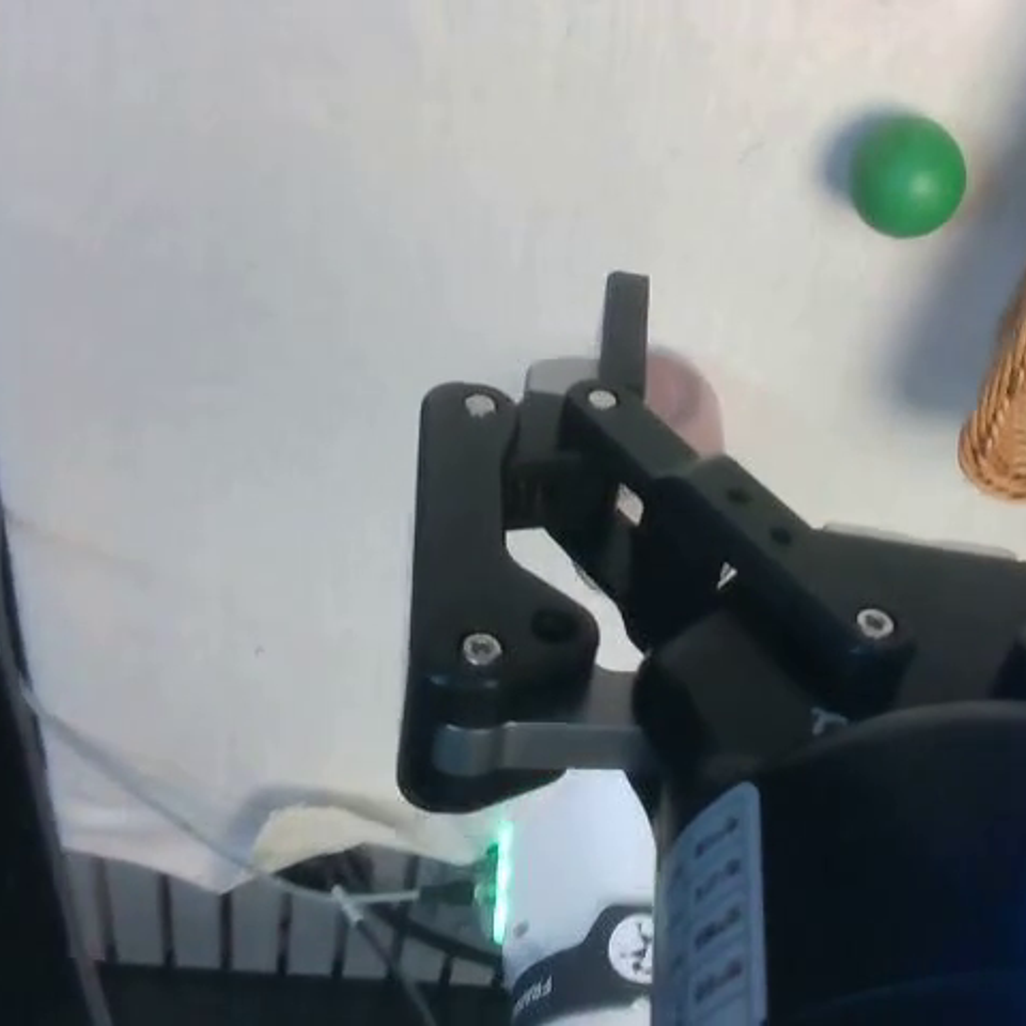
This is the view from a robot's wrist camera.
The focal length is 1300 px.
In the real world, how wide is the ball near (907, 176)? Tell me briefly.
Around 4.1 cm across.

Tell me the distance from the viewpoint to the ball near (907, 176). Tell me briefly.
Roughly 47.6 cm from the viewpoint.

